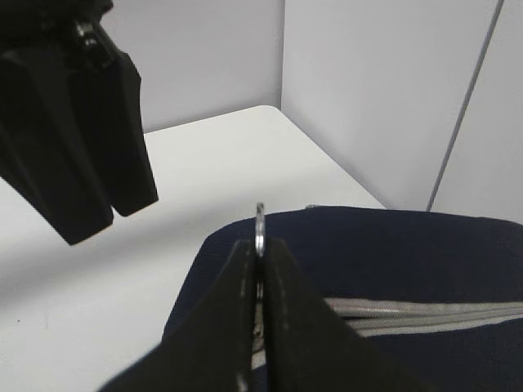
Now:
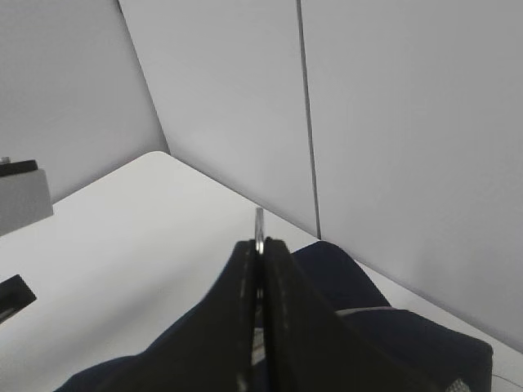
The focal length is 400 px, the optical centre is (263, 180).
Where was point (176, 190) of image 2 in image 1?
[280, 147]
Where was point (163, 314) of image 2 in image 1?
hidden
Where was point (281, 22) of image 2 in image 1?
[471, 11]
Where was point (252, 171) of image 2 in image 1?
[365, 151]
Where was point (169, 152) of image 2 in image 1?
[280, 107]
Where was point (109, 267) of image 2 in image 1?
[208, 197]
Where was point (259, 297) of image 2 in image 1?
on the gripper
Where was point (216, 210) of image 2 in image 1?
[316, 178]
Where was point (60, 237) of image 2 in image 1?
[169, 156]
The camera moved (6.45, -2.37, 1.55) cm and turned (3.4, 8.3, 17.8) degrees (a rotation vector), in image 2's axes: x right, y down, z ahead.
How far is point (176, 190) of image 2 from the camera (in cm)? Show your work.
Match in image 1: (280, 147)
Lens distortion: small
Corrected for the turn = (280, 147) rotated by (-3.4, -8.3, -17.8) degrees = (216, 176)
Parallax in x = 216 - 176 = 40 px
Pixels from centre = 216 - 263 = -47 px
Depth = (focal length * move right - pixels from centre * move ahead) / parallax = (400 * 6.45 - (-47) * 1.55) / 40 = (2580 - (-72.85)) / 40 = 2652.85 / 40 = 66.3 cm
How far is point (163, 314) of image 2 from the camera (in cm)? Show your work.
Match in image 1: hidden, so can't triangulate
Estimated depth ≈ 47.5 cm
